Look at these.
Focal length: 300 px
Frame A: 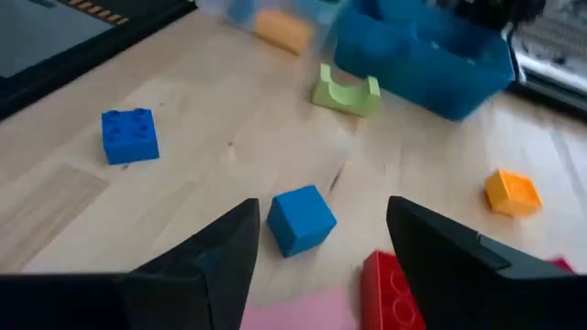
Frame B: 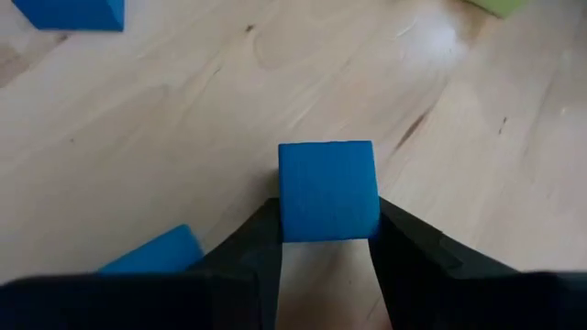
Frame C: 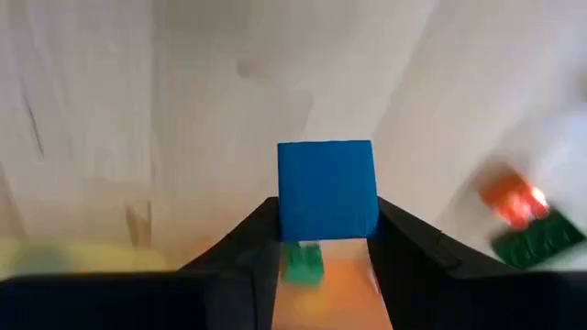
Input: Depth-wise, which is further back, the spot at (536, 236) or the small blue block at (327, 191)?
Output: The spot at (536, 236)
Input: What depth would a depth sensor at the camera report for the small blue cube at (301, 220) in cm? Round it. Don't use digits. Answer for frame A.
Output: Seventeen centimetres
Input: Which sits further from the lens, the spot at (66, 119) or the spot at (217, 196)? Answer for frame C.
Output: The spot at (217, 196)
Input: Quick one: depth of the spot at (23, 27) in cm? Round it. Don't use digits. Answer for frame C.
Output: Fifteen centimetres
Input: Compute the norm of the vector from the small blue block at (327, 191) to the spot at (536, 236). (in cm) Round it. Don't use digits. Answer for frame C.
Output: Twenty-seven centimetres
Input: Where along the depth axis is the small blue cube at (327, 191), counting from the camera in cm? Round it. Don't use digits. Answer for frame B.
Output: Nine centimetres
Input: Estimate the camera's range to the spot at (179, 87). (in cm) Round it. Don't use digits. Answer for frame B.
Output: Twelve centimetres
